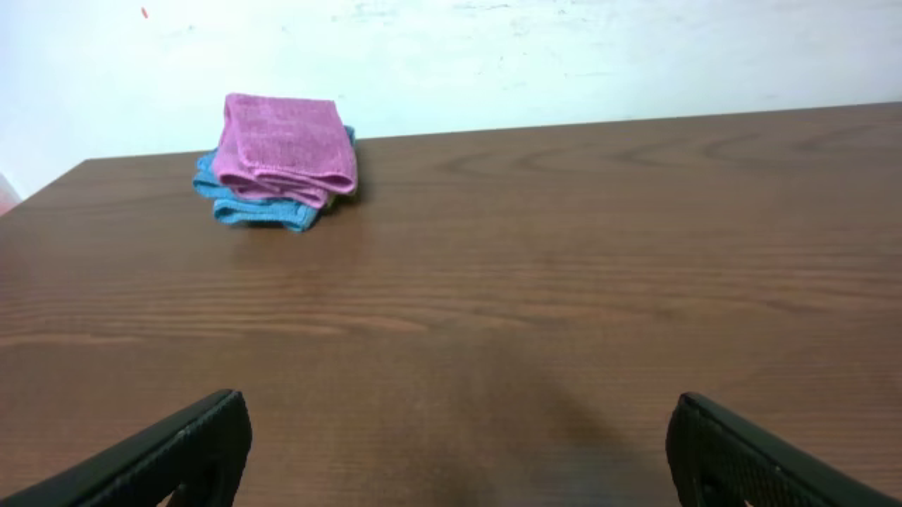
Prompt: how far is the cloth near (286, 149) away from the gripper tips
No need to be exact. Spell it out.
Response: Thirty-eight centimetres

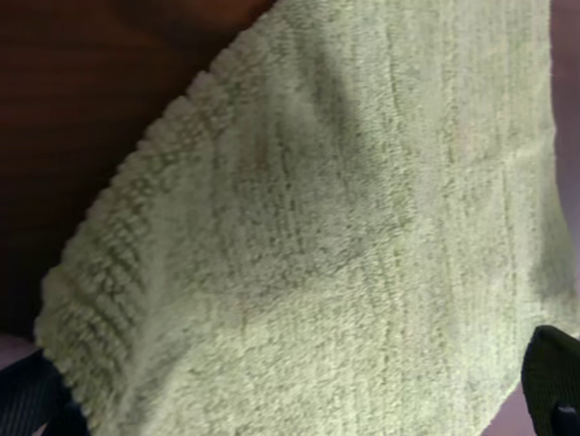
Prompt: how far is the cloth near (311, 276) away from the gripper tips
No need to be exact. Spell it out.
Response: Four centimetres

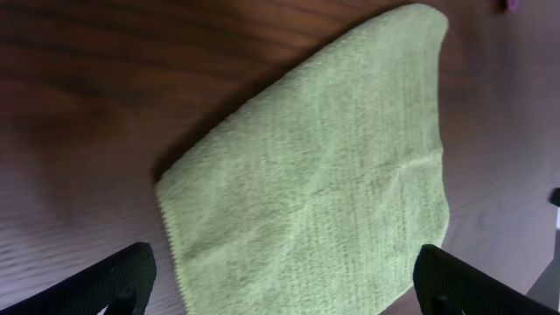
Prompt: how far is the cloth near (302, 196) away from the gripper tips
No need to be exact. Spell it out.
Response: Twelve centimetres

